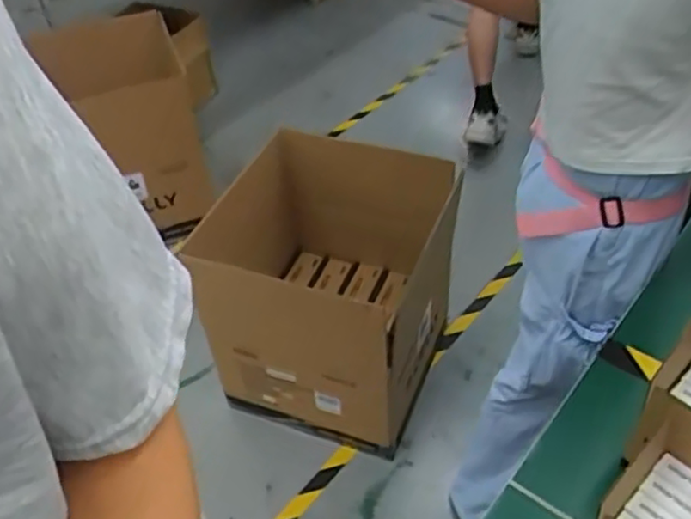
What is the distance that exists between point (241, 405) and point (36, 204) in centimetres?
154.2

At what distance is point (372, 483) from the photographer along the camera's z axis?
1.606 metres

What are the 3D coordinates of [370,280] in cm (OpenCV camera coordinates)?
(7.1, 5.9, 192.3)

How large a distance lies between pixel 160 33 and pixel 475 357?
1.489 meters

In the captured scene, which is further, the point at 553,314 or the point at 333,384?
the point at 333,384

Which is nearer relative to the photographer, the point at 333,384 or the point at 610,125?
the point at 610,125

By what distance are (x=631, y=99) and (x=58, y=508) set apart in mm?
717

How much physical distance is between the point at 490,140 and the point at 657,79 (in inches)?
72.75

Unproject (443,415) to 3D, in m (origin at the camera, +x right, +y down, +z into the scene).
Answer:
(0.262, 0.416, 1.826)

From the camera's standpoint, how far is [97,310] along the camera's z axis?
28.0cm

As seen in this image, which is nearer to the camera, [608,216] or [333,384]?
[608,216]

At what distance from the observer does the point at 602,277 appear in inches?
36.56

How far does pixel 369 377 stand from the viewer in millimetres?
1453

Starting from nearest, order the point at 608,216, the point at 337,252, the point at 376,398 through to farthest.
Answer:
1. the point at 608,216
2. the point at 376,398
3. the point at 337,252

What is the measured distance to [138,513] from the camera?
0.345 meters

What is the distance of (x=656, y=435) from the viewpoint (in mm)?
662

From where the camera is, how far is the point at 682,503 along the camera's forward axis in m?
0.634

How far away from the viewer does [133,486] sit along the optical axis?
0.349 metres

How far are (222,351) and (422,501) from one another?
56.7cm

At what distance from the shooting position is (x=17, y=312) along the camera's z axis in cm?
25.9

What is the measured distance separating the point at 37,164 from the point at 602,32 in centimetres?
70.8

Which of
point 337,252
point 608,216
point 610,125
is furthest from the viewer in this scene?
point 337,252

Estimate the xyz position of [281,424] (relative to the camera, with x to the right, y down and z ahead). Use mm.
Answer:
(-161, 417, 1725)
